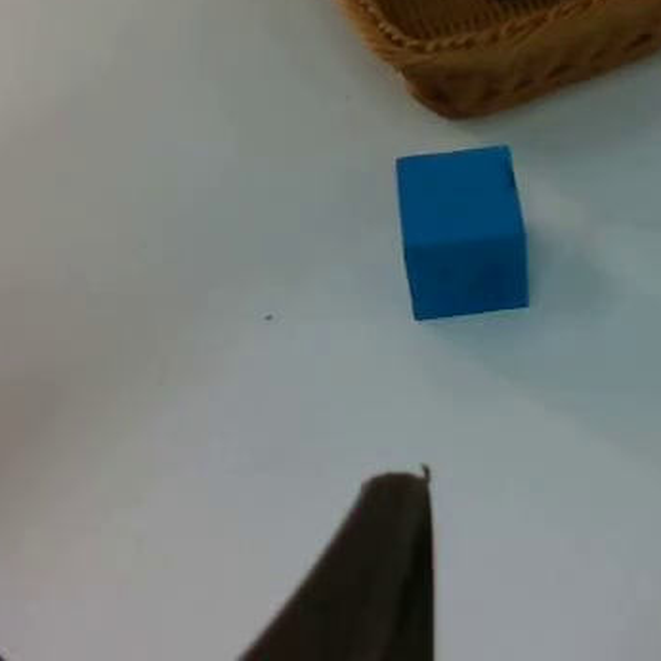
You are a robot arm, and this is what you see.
length the blue cube please
6.6 centimetres
Before I do anything, I need to know how wide the blue cube is.
4.7 centimetres
What distance separates the blue cube from the camera?
45.8 centimetres
